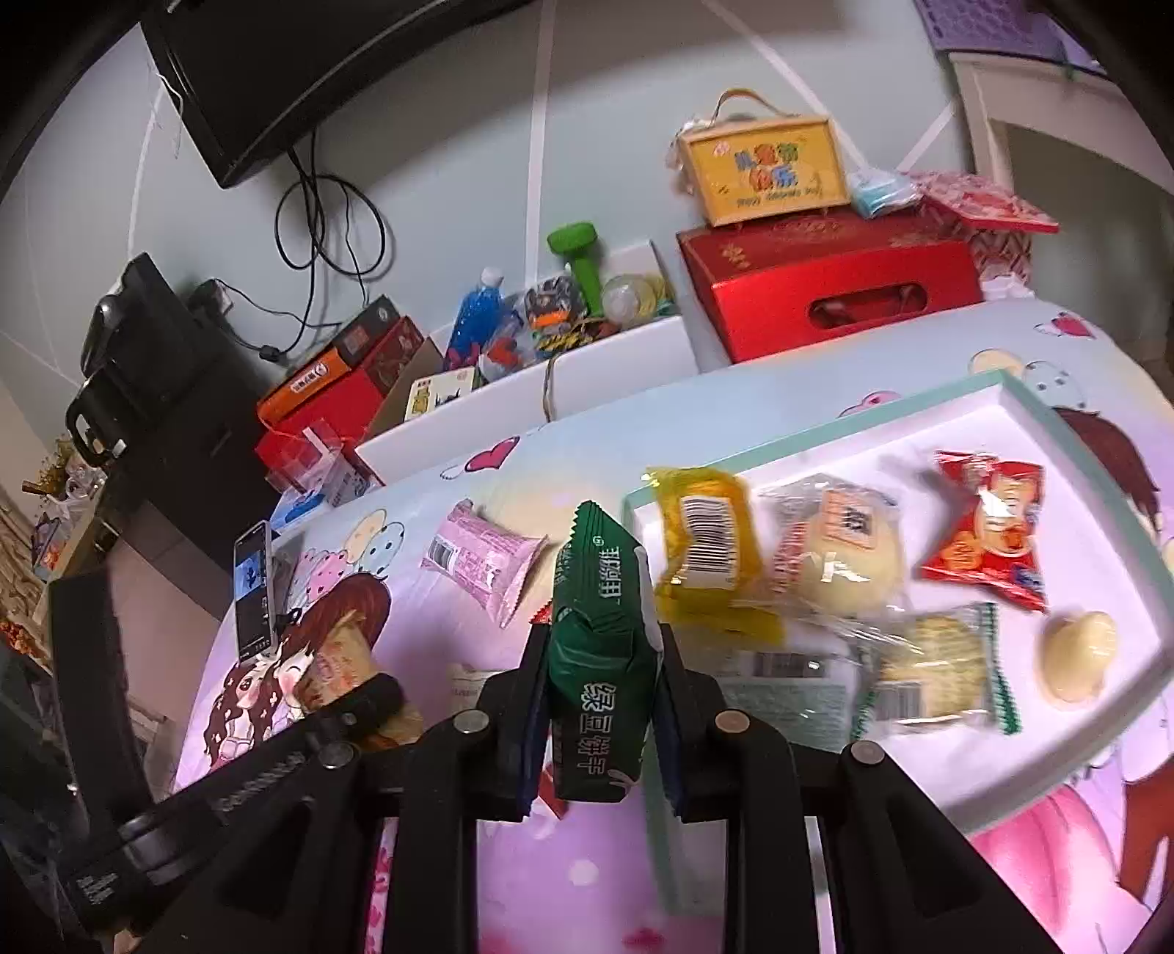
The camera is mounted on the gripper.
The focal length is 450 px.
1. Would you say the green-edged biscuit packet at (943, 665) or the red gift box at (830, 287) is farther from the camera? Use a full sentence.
Of the green-edged biscuit packet at (943, 665) and the red gift box at (830, 287), the camera is farther from the red gift box.
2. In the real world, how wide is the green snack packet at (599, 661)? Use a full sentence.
The breadth of the green snack packet at (599, 661) is about 0.024 metres.
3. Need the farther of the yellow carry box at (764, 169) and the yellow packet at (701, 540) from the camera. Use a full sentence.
Checking the yellow carry box at (764, 169) against the yellow packet at (701, 540), the farther from the camera turns out to be the yellow carry box.
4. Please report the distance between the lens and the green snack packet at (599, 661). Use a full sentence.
Seen from the camera, the green snack packet at (599, 661) lies at a depth of 0.091 metres.
